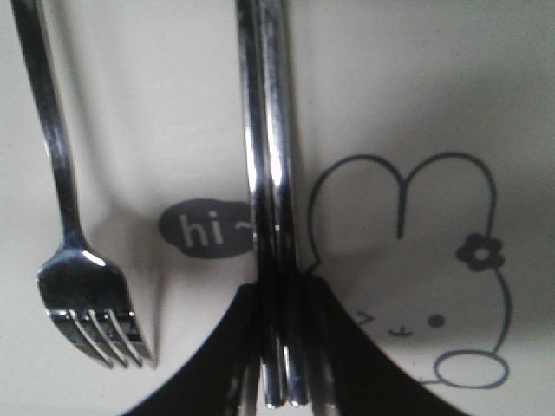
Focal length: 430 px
[request] From the camera, how far is the point at <459, 274> (inches)? Digits only.
[reply] 4.6
[request] From the camera, how far is the point at <382, 394> (inches)? Digits only.
[reply] 2.6
[request] From the camera, how far is the point at <270, 112> (inches)? Digits only.
[reply] 4.1
